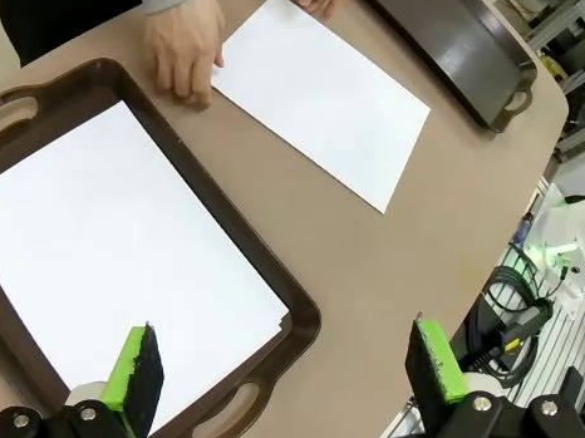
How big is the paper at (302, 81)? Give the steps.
Physical span ≈ 29.7 cm
Opposite edges: (236, 32), (407, 159)
Span in pixels = √((407 - 236)² + (159 - 32)²) = 213 px
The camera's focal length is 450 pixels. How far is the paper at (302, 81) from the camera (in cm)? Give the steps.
Depth = focal length × physical span / span in pixels = 450 × 29.7 / 213 = 62.7 cm
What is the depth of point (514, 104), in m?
0.76
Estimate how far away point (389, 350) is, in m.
0.52
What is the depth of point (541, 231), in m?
0.89
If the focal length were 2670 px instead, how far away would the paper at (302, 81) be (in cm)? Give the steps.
Depth = focal length × physical span / span in pixels = 2670 × 29.7 / 213 = 372.3 cm
